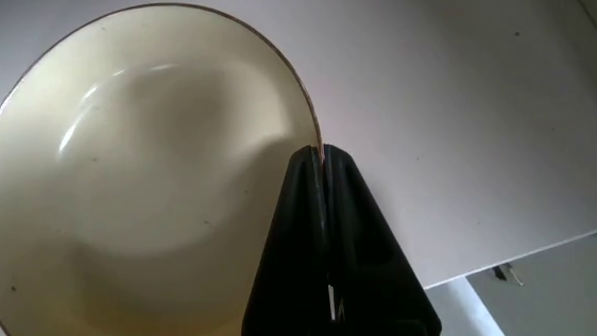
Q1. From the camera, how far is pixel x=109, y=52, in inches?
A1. 5.9 in

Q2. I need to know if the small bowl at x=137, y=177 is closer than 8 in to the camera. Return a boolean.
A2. true

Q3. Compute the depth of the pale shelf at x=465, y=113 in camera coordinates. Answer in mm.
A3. 152 mm

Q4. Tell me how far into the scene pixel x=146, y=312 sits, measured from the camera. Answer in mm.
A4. 139 mm

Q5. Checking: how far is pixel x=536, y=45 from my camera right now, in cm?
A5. 15.6 cm

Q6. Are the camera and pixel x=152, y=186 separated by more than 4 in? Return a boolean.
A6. true

